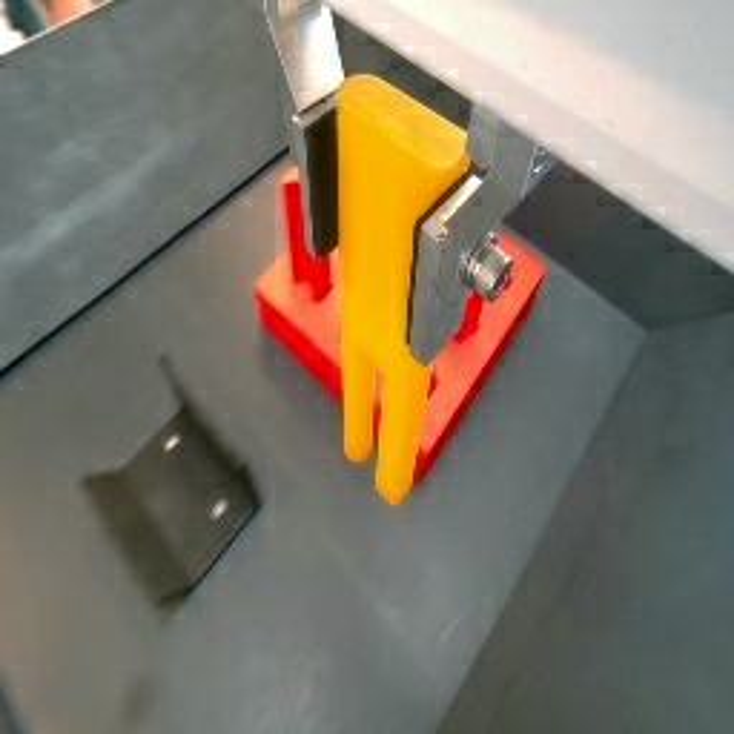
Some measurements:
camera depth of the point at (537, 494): 17.2 in.
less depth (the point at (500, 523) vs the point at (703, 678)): The point at (703, 678).
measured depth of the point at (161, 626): 15.1 in.
